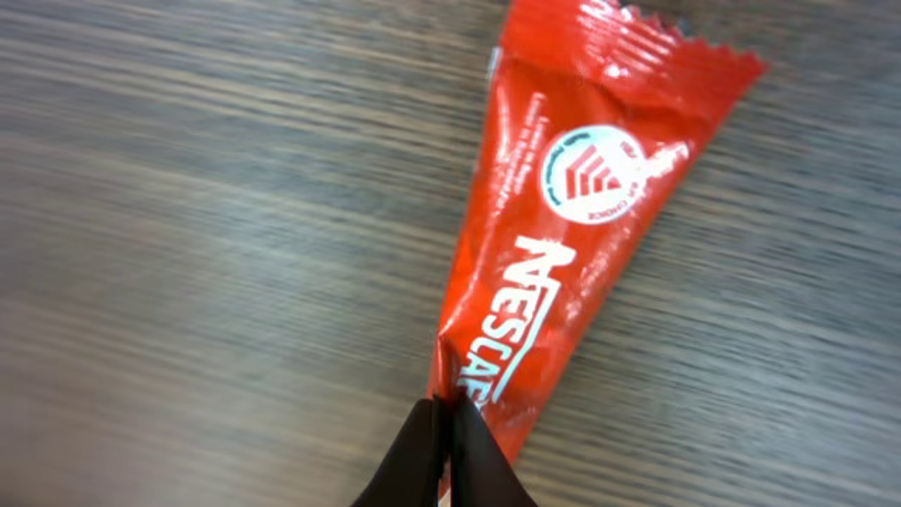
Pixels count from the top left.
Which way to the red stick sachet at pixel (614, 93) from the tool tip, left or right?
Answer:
Pretty sure it's right.
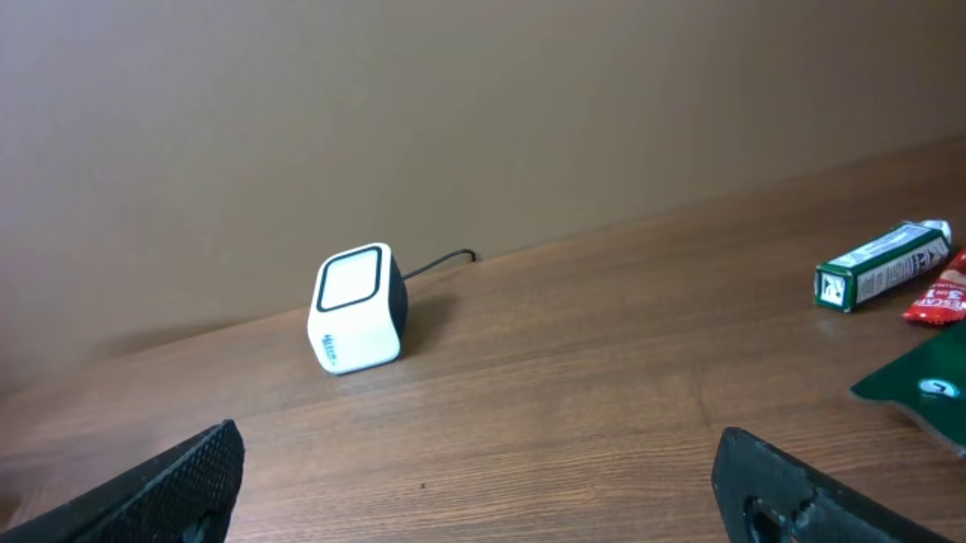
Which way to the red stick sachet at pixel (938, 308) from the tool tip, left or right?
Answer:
Pretty sure it's right.
